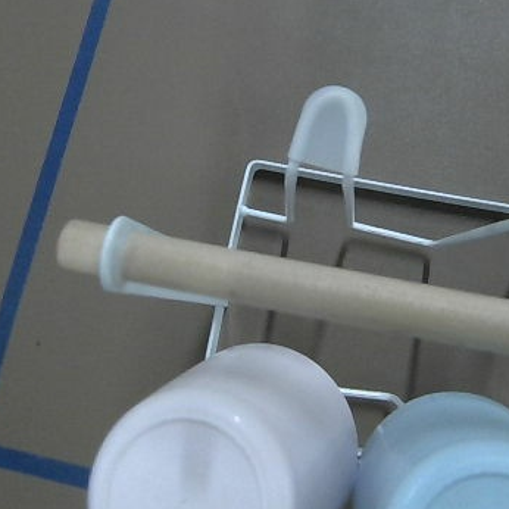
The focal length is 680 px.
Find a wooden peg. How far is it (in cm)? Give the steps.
Position in the image: (433, 314)
Edges: (451, 343), (460, 291)
Apparent span = √((460 − 451)² + (343 − 291)²) = 53 px
Real span ≈ 1.3 cm
Distance = focal length × real span ÷ apparent span = 680 × 1.3 ÷ 53 = 16.7 cm
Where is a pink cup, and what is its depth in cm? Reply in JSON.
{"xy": [219, 459], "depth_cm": 17.7}
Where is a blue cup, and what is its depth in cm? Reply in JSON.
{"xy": [477, 480], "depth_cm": 17.2}
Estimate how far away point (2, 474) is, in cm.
33.3
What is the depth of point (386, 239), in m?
0.344
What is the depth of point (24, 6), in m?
0.386
